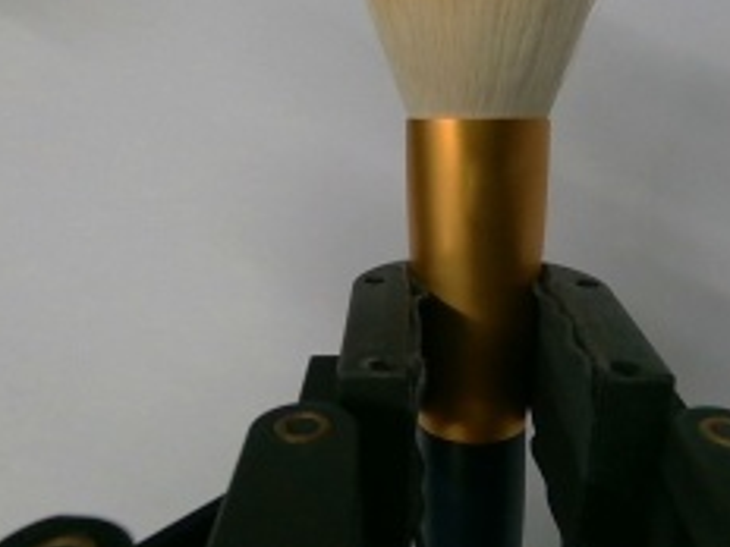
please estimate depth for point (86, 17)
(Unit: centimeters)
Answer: 22.0 centimeters
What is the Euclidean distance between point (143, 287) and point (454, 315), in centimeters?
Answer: 12.0 centimeters
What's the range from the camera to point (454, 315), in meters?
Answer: 0.091 meters
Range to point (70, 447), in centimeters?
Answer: 18.1 centimeters
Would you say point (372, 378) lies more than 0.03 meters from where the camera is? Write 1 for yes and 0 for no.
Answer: 1
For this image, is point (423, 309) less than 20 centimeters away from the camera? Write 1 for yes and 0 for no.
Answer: 1
